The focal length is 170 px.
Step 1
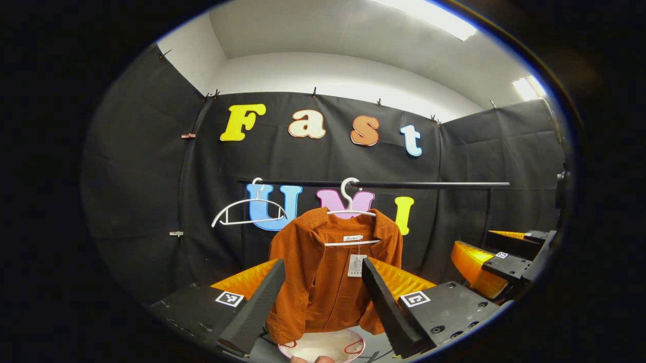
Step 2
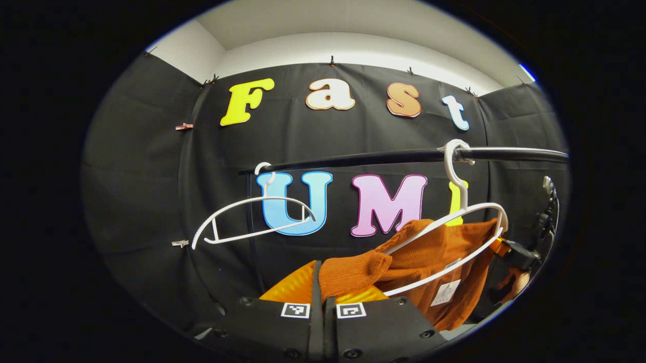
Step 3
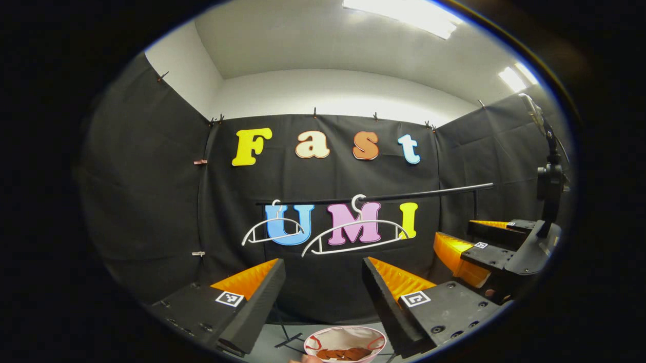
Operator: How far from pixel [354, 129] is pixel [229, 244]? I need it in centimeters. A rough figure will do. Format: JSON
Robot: {"estimate_cm": 132}
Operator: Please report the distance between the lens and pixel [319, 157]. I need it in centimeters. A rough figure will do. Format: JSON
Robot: {"estimate_cm": 111}
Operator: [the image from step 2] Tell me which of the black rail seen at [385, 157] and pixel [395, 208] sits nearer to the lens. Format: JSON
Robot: {"estimate": "black rail seen at [385, 157]"}
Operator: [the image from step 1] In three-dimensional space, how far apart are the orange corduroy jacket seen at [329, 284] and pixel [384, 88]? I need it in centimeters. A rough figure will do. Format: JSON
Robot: {"estimate_cm": 196}
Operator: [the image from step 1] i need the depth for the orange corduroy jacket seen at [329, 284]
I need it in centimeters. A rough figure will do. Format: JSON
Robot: {"estimate_cm": 41}
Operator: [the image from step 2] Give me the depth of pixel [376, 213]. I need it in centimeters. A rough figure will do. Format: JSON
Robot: {"estimate_cm": 63}
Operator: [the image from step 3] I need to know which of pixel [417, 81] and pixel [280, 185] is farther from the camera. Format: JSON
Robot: {"estimate": "pixel [417, 81]"}
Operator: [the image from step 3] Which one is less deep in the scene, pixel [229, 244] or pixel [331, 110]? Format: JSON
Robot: {"estimate": "pixel [229, 244]"}
